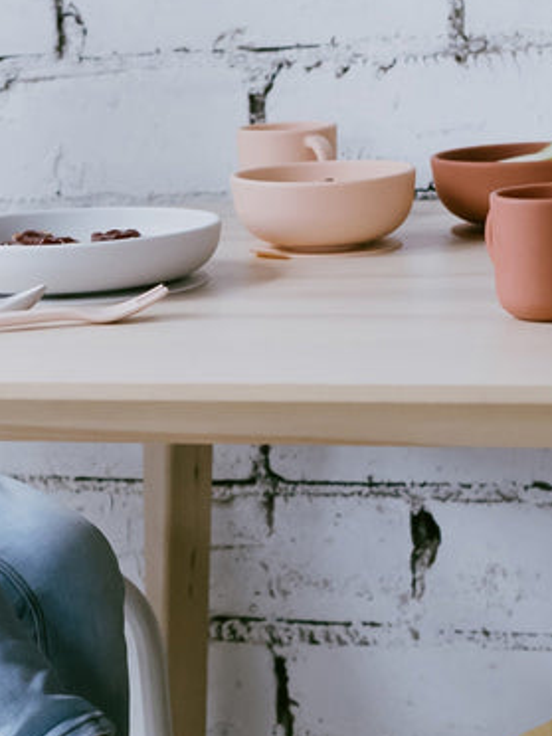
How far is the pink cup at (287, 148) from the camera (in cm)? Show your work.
Edge pixels: (237, 147), (337, 143)
Real size ≈ 8.1 cm
Size in the image = √((337 − 237)² + (147 − 143)²) = 100 px
Focal length ≈ 1610 px
Depth = focal length × real size / size in the image = 1610 × 8.1 / 100 = 130.4 cm
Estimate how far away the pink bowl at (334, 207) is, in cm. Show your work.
Edge pixels: (235, 210), (414, 198)
Real size ≈ 12.3 cm
Size in the image = √((414 − 235)² + (210 − 198)²) = 179 px
Depth = focal length × real size / size in the image = 1610 × 12.3 / 179 = 110.6 cm
